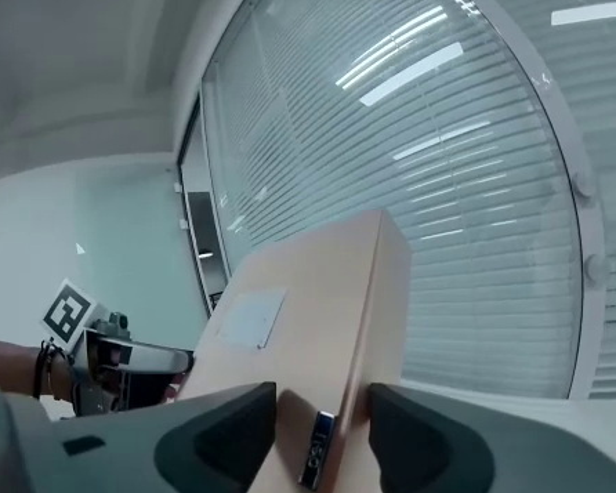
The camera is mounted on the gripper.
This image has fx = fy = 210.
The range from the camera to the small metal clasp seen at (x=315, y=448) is 0.068 meters.
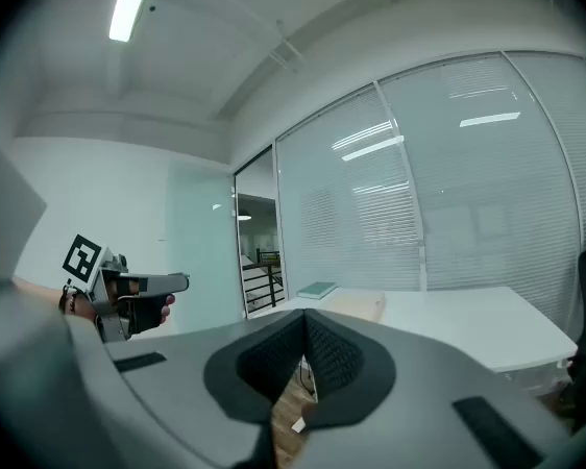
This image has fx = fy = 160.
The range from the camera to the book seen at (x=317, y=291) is 0.957 meters.
